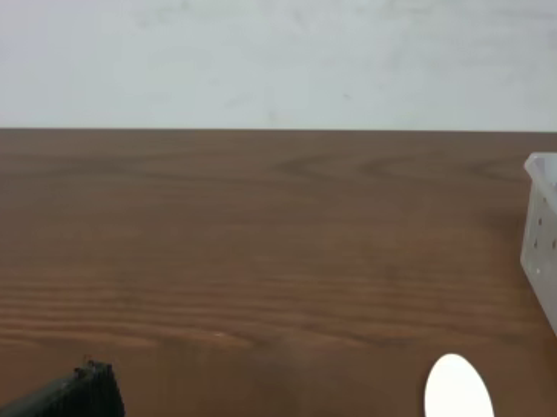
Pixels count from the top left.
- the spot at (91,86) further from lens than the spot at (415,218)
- Yes
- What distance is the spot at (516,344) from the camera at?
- 12.1 in
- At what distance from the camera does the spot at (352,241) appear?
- 16.4 in
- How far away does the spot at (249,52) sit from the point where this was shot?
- 22.4 in
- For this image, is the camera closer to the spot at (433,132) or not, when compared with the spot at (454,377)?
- No
